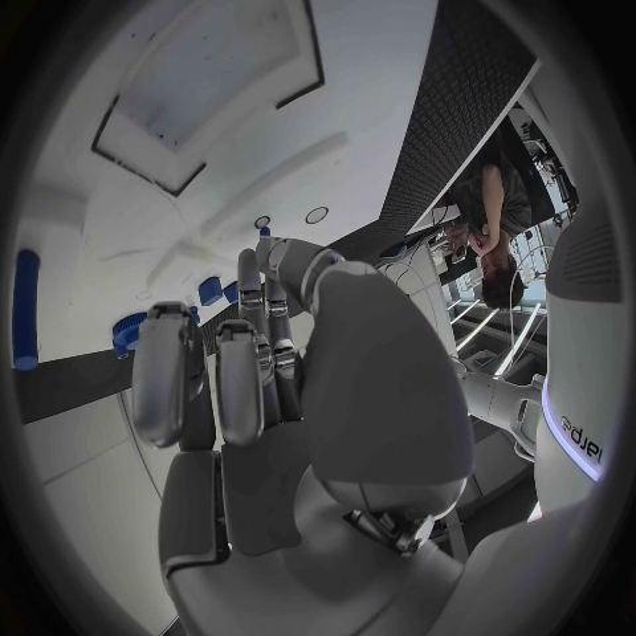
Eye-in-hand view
Could you estimate how far the spot at pixel (346, 225) is from the camera? Use millimeters. Digits only.
Answer:
211
Of the spot at pixel (425, 308) and the spot at pixel (266, 192), which one is farther from the camera?
Answer:
spot at pixel (425, 308)
Compute the depth of the spot at pixel (252, 154) in camera coordinates. Use millimeters. Digits only.
Answer:
71
Calculate the distance from the spot at pixel (410, 206) to the spot at pixel (252, 154). Use millimeters. Digits only.
Answer:
276
Distance from camera: which is greater, the spot at pixel (296, 199) or the spot at pixel (410, 206)?
Answer:
spot at pixel (410, 206)
What's the z-distance of the spot at pixel (331, 224) from the camera? Use millimeters. Digits only.
Answer:
188
